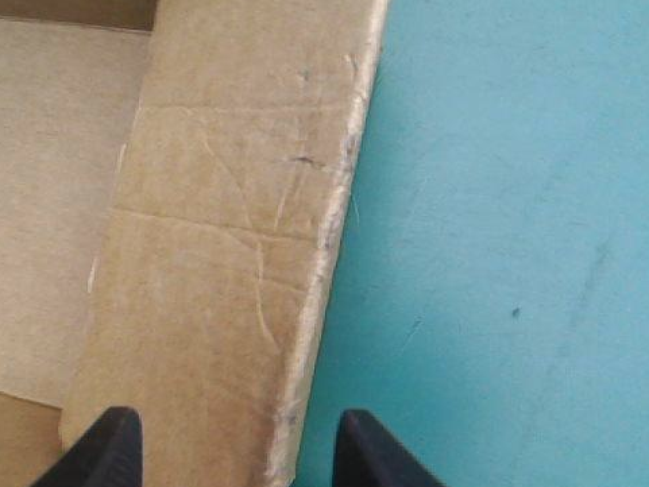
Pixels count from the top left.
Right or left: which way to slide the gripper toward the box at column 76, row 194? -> left
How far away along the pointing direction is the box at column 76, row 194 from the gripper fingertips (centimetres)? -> 20.1
